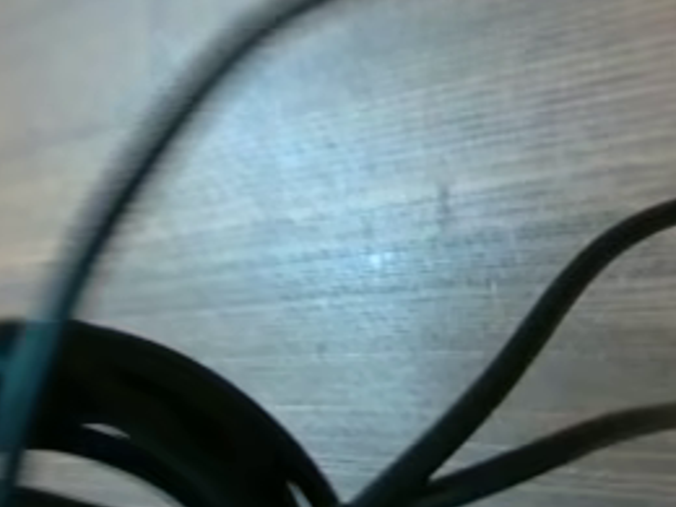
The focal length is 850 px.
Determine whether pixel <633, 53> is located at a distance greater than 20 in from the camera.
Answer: no
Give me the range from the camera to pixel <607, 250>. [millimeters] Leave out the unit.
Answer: 199
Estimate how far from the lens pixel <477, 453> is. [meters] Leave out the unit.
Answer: 0.220
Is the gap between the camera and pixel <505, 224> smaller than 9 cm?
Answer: no
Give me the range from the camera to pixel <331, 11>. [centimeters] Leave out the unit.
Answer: 24.6
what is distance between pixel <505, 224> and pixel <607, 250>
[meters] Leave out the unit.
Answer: 0.027
